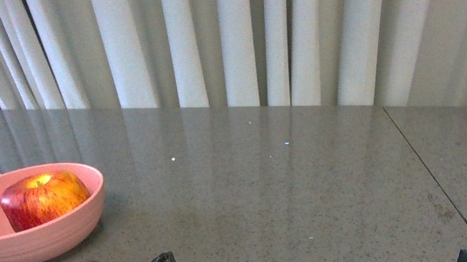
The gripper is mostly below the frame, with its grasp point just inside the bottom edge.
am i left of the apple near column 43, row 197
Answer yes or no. no
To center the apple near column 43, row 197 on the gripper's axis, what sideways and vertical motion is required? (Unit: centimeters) 22.4 centimeters left / 10.0 centimeters down
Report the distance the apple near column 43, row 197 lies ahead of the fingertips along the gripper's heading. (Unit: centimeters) 18.9 centimeters
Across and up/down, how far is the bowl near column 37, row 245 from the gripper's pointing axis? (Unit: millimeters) 210 millimeters left / 120 millimeters down
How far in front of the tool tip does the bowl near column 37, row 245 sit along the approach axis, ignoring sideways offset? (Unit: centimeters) 14.5 centimeters
